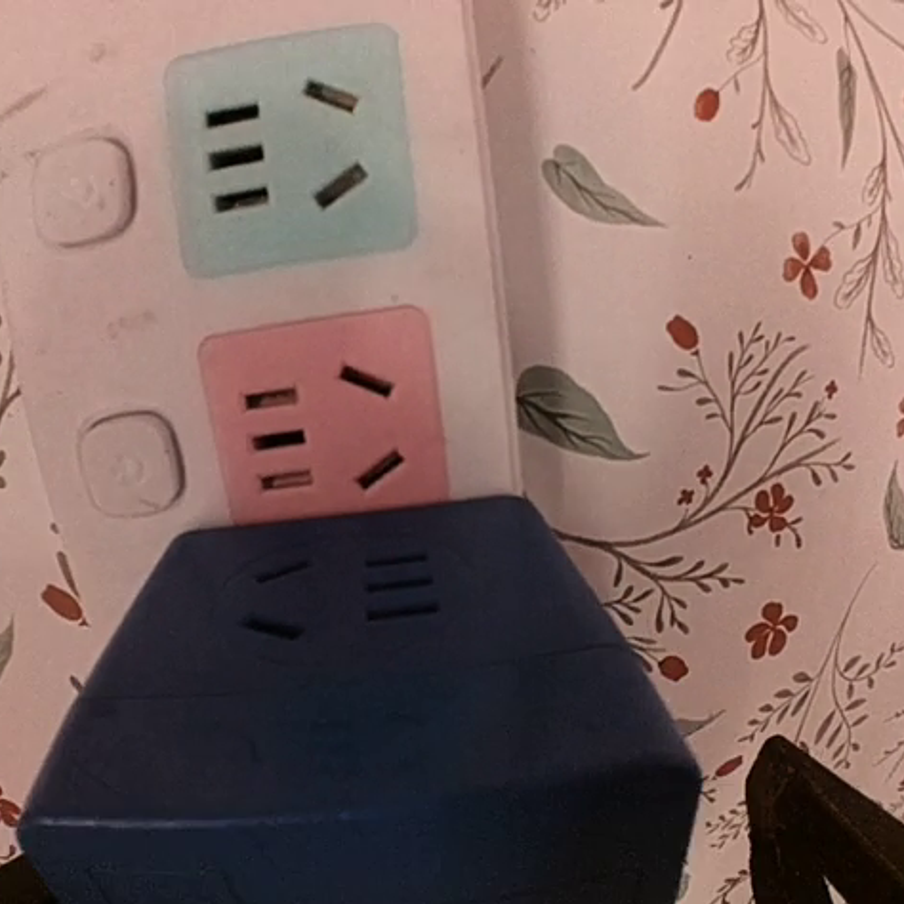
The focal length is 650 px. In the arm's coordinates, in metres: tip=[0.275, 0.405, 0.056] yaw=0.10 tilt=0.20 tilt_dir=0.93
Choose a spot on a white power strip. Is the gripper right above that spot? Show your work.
White power strip: at (220, 170)
Where the gripper would land: (437, 632)
Gap right in the image ~ -0.031 m
Gap up in the image ~ 0.093 m
Image right, in the arm's axes = (cos(yaw), sin(yaw)) = (cos(0.10), sin(0.10)) = (0.995, 0.100)
Image up, in the arm's axes = (-sin(yaw), cos(yaw)) = (-0.100, 0.995)
Move = gap right * image right + gap up * image up = -0.031 * (0.995, 0.100) + 0.093 * (-0.100, 0.995) = (-0.040, 0.089) m
Target = tip + move = (0.275, 0.405) + (-0.040, 0.089) = (0.235, 0.494) m
Length of the move = sqrt((-0.040)**2 + 0.089**2) = 0.098 m
Lined up (within 0.02 m)? 0.098 >= 0.02, so no
